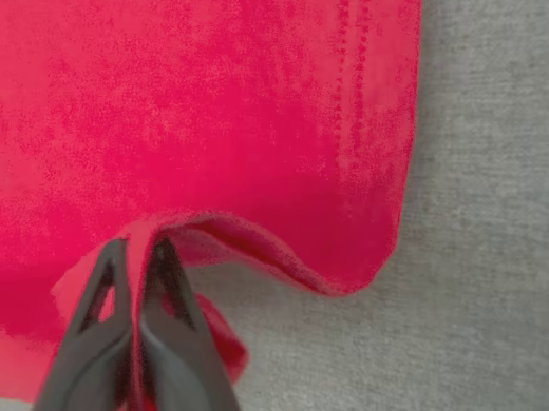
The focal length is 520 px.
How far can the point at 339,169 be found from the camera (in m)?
0.144

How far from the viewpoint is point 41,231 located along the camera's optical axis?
194 millimetres

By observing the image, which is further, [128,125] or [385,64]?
[128,125]

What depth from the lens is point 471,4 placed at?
0.436ft

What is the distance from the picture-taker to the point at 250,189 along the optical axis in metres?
0.157

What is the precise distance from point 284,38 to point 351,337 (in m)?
0.083

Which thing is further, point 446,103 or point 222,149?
point 222,149

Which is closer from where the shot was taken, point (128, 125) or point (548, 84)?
point (548, 84)

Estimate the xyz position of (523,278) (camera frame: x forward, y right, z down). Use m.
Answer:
(0.131, 0.053, 0.016)

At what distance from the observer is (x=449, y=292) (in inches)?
5.35

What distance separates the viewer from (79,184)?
0.184 meters

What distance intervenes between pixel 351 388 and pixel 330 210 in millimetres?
47

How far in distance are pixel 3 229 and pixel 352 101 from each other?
0.150m

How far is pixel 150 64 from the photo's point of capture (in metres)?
0.169

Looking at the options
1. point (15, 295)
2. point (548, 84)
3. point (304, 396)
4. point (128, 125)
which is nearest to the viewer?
point (548, 84)

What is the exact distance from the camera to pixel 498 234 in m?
0.133

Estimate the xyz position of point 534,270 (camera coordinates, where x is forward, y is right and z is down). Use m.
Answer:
(0.131, 0.055, 0.014)

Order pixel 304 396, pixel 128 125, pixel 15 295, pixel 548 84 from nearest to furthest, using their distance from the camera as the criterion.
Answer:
pixel 548 84
pixel 304 396
pixel 128 125
pixel 15 295

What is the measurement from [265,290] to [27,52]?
131mm

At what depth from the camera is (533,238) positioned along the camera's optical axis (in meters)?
0.131

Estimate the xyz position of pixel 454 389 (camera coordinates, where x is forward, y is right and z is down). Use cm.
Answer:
(13.5, 4.0, 4.3)

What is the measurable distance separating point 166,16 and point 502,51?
0.093 m

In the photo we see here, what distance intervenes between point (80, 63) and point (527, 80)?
5.32 inches
